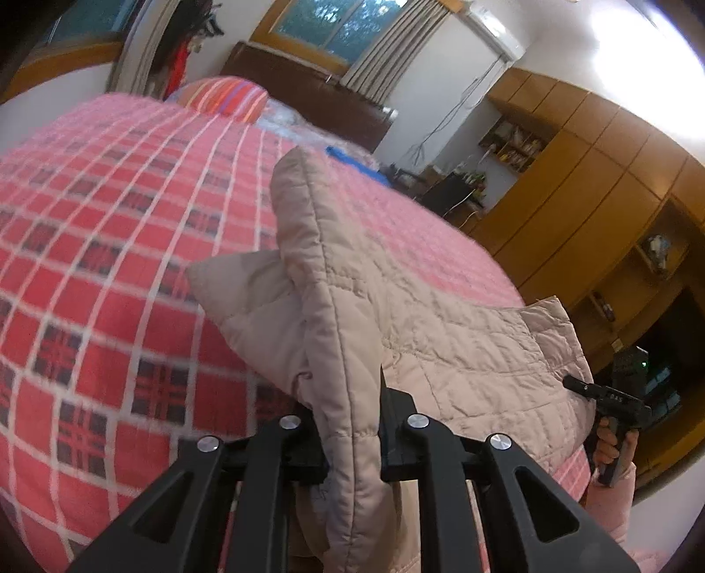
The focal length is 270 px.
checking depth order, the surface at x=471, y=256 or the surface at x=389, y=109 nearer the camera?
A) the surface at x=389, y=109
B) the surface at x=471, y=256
B
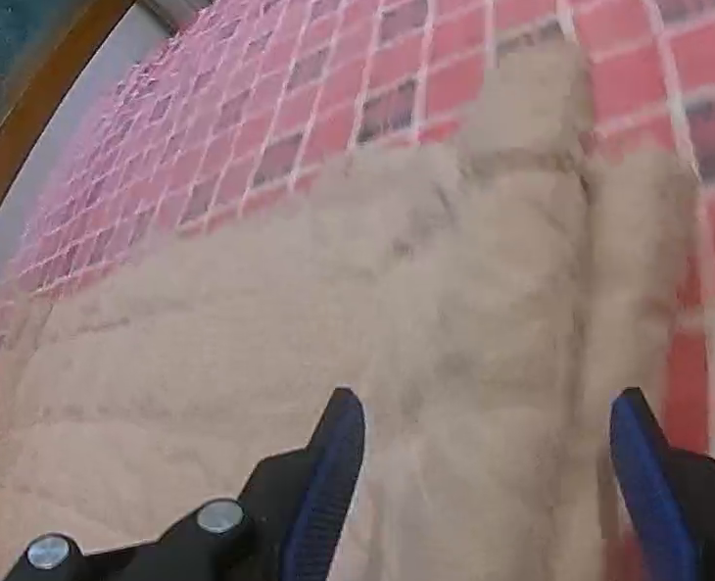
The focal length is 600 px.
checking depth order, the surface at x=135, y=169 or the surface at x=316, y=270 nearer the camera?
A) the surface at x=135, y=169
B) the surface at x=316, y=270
B
